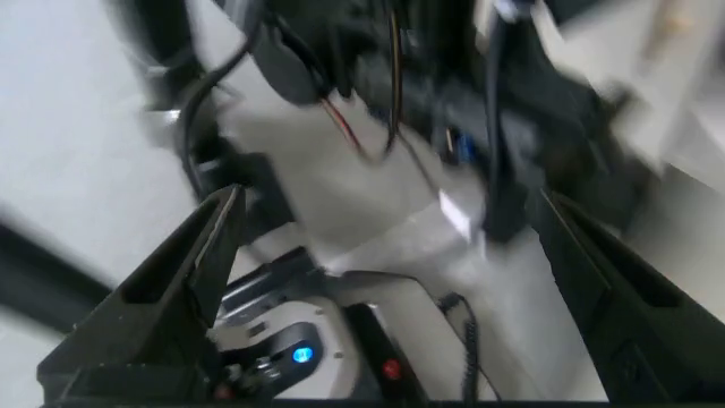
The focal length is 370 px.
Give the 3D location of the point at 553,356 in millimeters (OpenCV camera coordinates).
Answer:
(394, 312, 748)

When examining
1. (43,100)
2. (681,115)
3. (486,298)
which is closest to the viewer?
(681,115)

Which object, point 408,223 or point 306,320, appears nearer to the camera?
point 306,320

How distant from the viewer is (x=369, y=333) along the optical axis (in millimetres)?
662

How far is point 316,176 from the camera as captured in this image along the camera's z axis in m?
0.89

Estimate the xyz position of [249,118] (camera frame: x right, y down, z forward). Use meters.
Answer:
(-0.222, -0.171, 0.738)

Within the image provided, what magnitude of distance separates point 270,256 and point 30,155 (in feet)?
1.46

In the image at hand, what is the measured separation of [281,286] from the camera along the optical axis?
49.2 cm

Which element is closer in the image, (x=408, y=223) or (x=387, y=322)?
(x=387, y=322)

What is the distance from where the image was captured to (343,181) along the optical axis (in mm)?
932

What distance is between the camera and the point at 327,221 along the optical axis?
101.0 centimetres

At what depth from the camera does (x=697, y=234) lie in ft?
1.43

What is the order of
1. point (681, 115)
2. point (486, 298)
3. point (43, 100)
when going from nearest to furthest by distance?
point (681, 115) < point (43, 100) < point (486, 298)

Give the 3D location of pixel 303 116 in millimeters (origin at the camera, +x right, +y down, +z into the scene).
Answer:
(-121, -184, 777)

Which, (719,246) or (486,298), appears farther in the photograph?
(486,298)

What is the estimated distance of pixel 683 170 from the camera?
0.41m

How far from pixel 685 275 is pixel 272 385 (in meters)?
0.54

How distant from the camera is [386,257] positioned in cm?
105.2

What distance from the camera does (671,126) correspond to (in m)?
0.40

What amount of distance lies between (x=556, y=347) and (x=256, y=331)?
24.66 inches

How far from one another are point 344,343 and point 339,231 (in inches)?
24.48

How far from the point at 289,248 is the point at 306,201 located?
0.44 m

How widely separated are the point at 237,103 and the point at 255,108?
0.115ft
